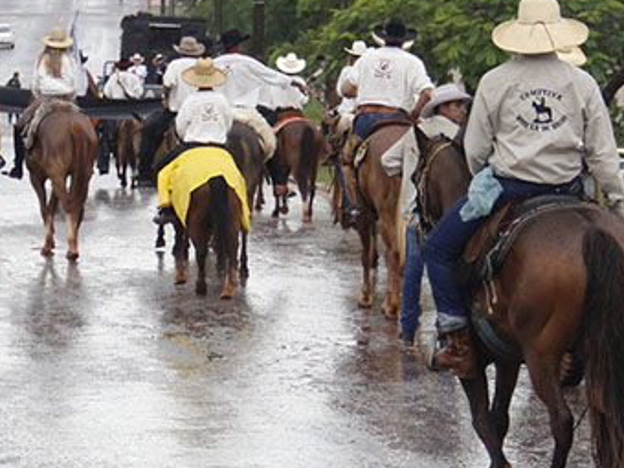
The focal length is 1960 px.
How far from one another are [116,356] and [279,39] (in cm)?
6037

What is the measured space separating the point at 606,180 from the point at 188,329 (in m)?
6.41

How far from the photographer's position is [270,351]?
1406 cm

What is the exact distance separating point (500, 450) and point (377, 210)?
6992 mm

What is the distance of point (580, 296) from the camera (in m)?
8.52

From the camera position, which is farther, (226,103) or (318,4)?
(318,4)

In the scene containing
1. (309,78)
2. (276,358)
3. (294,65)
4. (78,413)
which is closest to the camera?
(78,413)

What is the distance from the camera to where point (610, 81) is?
40215 mm

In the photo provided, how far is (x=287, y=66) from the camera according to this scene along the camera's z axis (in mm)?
29756

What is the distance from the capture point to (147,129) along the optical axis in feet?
67.9

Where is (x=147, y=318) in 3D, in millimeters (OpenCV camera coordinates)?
(-1320, 676, 15800)

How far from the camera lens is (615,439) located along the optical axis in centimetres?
843

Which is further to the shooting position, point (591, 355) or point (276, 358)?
point (276, 358)

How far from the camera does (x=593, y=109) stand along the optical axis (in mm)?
9321

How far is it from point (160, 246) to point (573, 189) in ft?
38.1

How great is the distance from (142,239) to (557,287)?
1444 centimetres

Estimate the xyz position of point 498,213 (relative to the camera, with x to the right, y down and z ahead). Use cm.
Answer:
(89, -10, 936)

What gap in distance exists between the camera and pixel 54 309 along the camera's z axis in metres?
16.3

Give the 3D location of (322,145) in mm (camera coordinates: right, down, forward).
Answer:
(140, -1222, 27129)

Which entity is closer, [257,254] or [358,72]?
[358,72]

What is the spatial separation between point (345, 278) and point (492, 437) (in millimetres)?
9688

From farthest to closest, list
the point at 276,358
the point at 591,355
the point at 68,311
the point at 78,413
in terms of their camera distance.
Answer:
the point at 68,311 → the point at 276,358 → the point at 78,413 → the point at 591,355

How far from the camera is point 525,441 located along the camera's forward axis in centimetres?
1088
